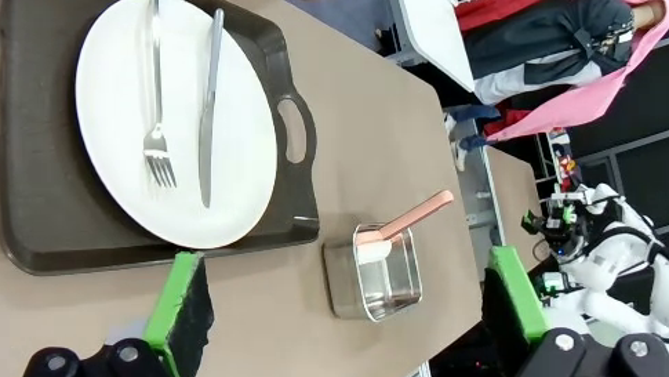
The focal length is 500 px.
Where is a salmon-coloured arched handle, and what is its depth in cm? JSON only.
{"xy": [440, 199], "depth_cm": 61.8}
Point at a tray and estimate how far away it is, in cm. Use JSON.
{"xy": [60, 220], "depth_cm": 34.0}
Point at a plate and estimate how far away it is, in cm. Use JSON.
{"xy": [115, 75], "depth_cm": 41.4}
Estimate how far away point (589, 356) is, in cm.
9.4
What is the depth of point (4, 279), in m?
0.286
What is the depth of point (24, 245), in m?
0.306
